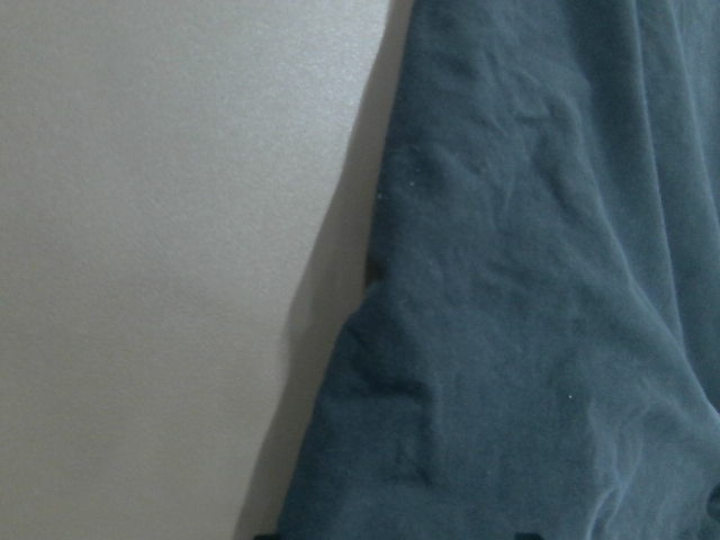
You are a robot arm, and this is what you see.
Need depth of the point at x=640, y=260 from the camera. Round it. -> 23 centimetres or so.
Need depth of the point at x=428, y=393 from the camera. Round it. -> 15 centimetres or so.
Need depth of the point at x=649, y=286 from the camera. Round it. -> 23 centimetres or so.
